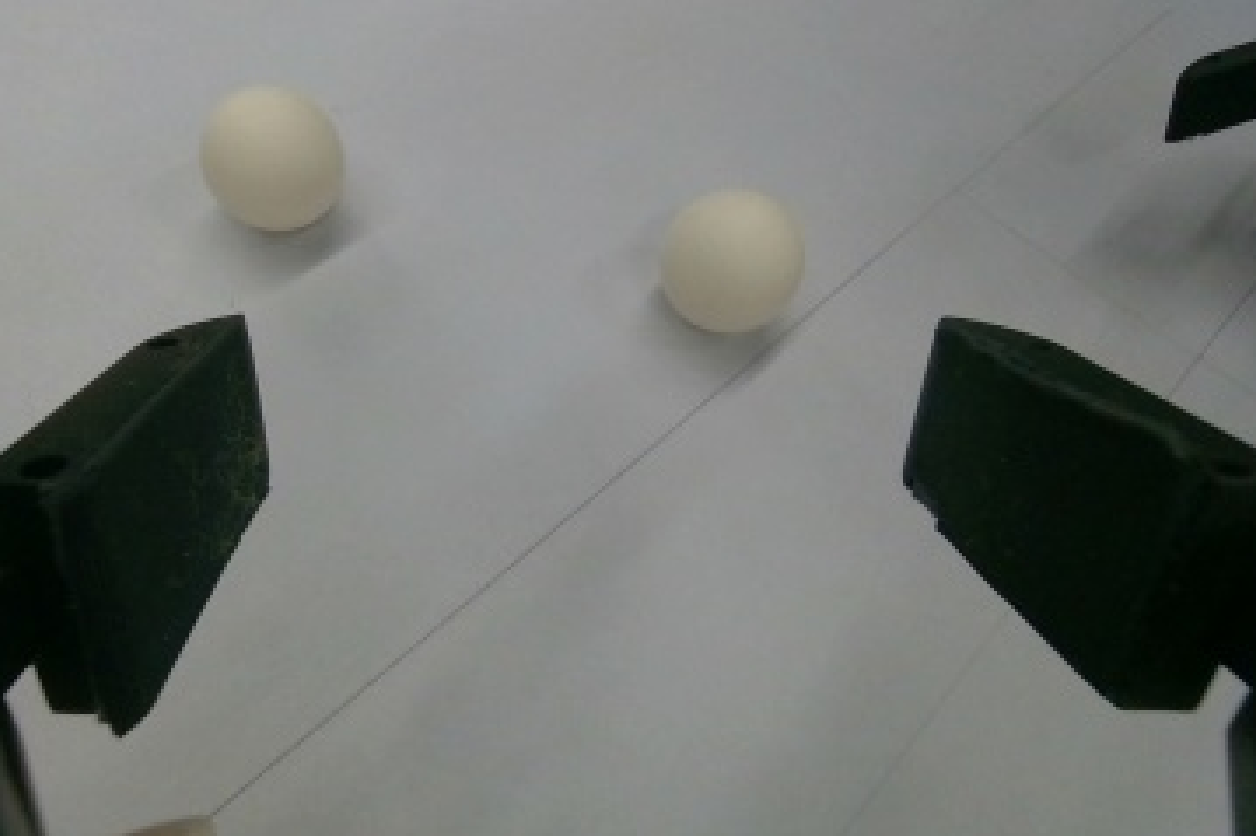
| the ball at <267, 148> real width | 3.8 cm |
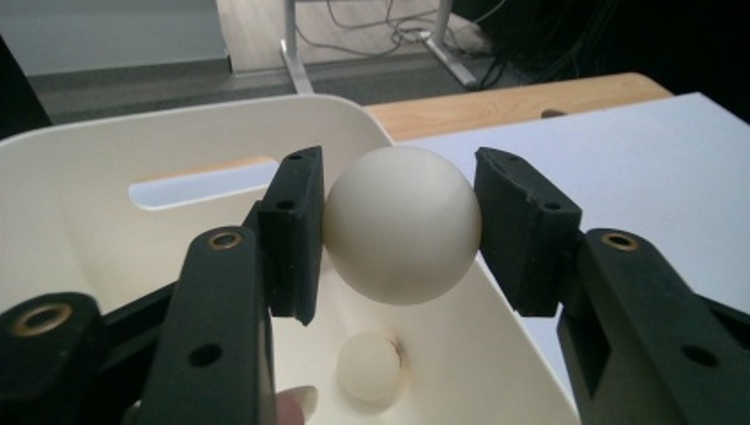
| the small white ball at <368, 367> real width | 4.2 cm |
